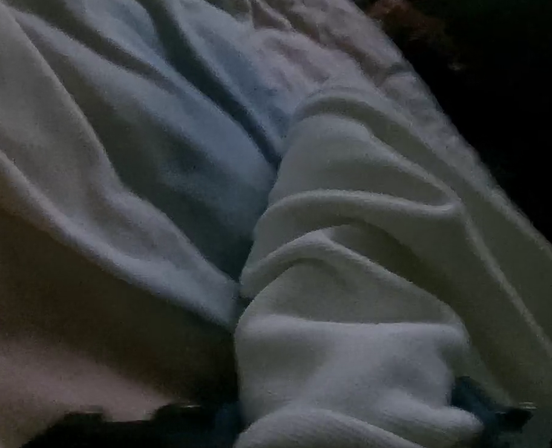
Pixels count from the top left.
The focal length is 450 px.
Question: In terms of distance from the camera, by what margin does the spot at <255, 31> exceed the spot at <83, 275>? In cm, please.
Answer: 23.1 cm

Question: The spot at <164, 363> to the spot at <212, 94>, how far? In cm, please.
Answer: 15.2 cm

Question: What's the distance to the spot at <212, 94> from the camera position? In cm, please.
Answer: 24.3 cm

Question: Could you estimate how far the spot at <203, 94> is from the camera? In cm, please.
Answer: 23.6 cm

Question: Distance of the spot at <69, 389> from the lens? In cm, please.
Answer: 11.7 cm

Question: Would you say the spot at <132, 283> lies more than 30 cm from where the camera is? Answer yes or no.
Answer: No

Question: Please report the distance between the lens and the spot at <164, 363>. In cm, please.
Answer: 14.5 cm

